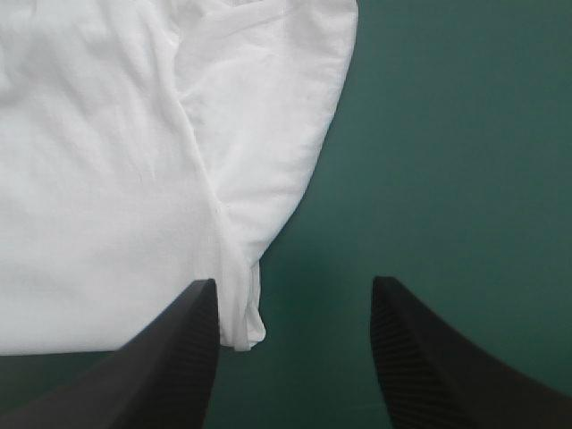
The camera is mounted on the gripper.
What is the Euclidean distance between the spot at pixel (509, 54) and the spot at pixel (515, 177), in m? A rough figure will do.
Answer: 0.09 meters.
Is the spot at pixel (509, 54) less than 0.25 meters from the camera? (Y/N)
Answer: N.
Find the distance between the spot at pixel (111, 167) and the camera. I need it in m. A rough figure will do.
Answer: 0.30 meters.
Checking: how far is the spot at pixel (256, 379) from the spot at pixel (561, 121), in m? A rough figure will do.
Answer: 0.28 meters.
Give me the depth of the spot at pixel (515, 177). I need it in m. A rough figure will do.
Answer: 0.31 meters.
